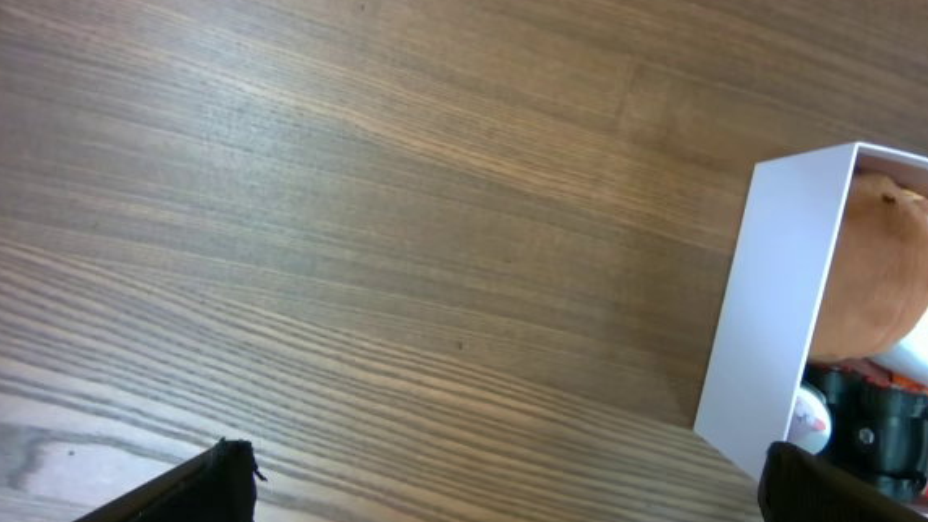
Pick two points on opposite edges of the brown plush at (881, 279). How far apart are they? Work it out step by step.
Real span ≈ 9.3 cm
Endpoints: (863, 355), (904, 192)
Span in pixels = √((904 - 863)² + (355 - 192)²) = 168 px
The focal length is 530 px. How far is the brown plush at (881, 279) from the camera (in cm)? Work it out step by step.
Distance from the camera = focal length × real span / span in pixels = 530 × 9.3 / 168 = 29.3 cm
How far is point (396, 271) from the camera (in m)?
0.336
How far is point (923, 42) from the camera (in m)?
0.364
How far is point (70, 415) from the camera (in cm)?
32.1
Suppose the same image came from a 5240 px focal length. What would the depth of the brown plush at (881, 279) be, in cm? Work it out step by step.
Distance from the camera = focal length × real span / span in pixels = 5240 × 9.3 / 168 = 290.1 cm
